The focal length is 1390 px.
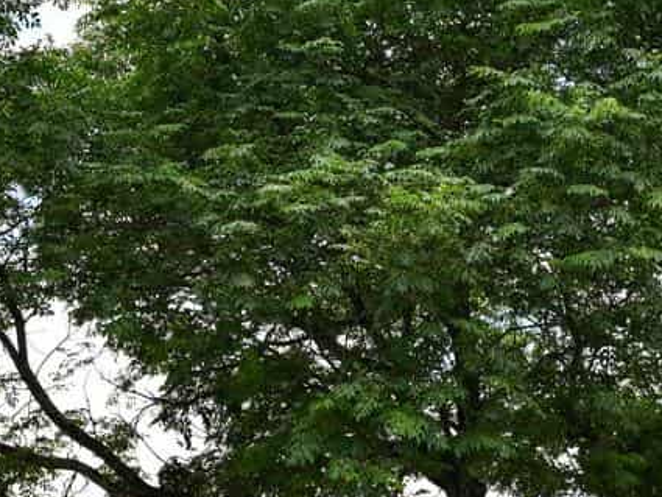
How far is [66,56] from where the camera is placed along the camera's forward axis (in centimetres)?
1403

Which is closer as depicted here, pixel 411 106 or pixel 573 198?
pixel 573 198

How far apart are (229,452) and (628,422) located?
4.51 m

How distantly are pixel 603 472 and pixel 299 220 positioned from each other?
4119mm

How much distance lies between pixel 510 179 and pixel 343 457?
3199 mm

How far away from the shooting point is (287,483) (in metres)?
13.1

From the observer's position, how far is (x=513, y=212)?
11901mm

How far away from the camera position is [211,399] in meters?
14.8

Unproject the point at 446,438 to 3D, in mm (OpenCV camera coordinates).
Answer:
(987, 1624, 11785)

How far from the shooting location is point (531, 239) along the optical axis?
12.2 metres

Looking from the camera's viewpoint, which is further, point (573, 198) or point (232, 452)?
point (232, 452)

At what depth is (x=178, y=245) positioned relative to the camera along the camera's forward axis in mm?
12859

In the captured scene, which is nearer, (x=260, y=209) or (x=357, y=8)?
(x=260, y=209)

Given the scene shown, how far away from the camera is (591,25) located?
1329 centimetres

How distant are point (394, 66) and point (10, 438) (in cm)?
583

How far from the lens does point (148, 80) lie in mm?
14809

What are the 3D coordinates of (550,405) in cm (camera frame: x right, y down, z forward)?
(206, 147, 1291)

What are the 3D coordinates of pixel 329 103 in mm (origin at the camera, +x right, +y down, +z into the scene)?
(-7, -1432, 14088)

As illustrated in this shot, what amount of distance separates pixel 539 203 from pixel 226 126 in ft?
12.1

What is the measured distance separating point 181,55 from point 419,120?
8.41 feet

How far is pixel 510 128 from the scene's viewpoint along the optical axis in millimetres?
12760
